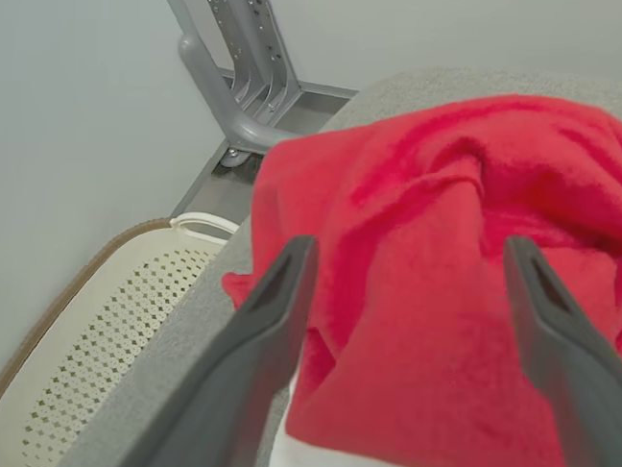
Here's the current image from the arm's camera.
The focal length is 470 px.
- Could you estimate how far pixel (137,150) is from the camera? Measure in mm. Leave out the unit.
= 592
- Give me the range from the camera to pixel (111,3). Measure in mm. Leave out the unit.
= 522
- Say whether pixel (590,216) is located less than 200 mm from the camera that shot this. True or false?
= True
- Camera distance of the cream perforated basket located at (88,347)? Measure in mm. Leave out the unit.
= 541
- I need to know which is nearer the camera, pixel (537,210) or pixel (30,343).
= pixel (537,210)
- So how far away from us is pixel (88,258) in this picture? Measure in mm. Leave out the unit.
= 561
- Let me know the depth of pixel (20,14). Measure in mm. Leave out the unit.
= 449
